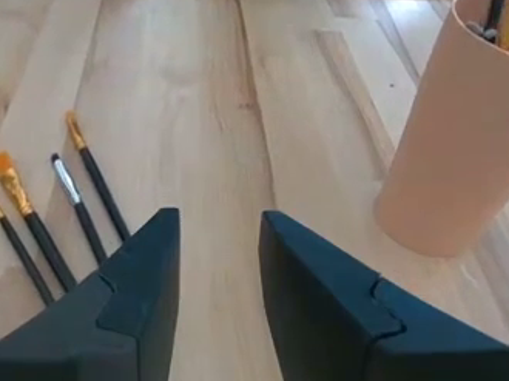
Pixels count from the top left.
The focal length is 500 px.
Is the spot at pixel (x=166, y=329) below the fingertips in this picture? Yes.
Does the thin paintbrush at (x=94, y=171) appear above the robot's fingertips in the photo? Yes.
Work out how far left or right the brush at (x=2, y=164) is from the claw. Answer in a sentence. Relative to the jaws, the side-to-side position of the brush at (x=2, y=164) is 12.3 cm to the left.
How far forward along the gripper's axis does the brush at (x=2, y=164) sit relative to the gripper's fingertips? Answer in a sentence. In the pointing direction, the distance still to close between the jaws and the brush at (x=2, y=164) is 20.0 cm.
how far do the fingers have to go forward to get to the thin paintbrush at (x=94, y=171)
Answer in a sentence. The axial distance from the jaws to the thin paintbrush at (x=94, y=171) is 20.0 cm.
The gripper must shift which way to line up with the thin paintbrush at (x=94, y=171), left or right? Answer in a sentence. Relative to my fingers, the thin paintbrush at (x=94, y=171) is on my left.
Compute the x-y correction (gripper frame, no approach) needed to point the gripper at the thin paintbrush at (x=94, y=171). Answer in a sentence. The in-plane displacement from the gripper axis to the thin paintbrush at (x=94, y=171) amounts to 6.5 cm to the left and 5.1 cm down.
